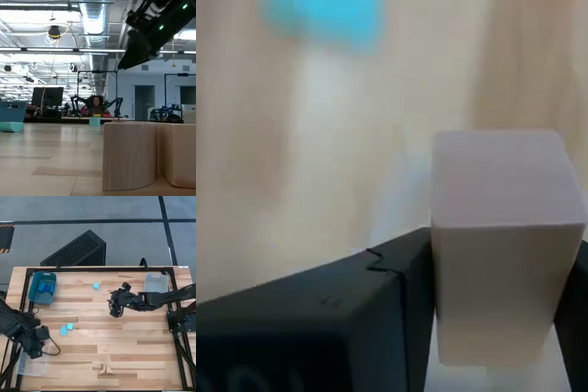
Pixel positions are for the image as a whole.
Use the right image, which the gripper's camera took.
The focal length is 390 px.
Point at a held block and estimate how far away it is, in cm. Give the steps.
Location: (506, 230)
Endpoints: (432, 249), (577, 249)
Apparent size = 577 − 432 = 145 px
True size ≈ 2.9 cm
Depth = focal length × true size ÷ apparent size = 390 × 2.9 ÷ 145 = 7.8 cm
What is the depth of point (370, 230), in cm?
21.7
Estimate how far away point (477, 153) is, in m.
0.09
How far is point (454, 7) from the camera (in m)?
0.20
